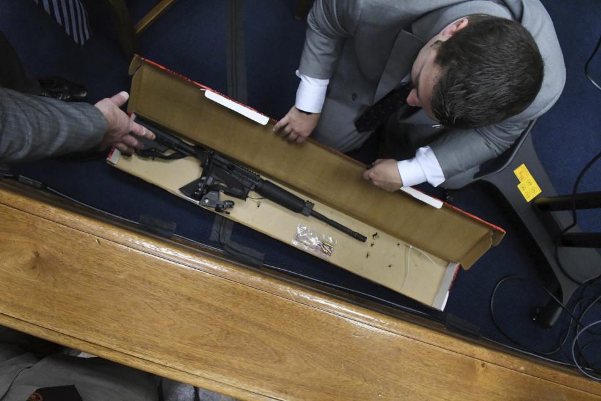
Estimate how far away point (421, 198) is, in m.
1.108
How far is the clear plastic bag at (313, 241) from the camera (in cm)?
126.4
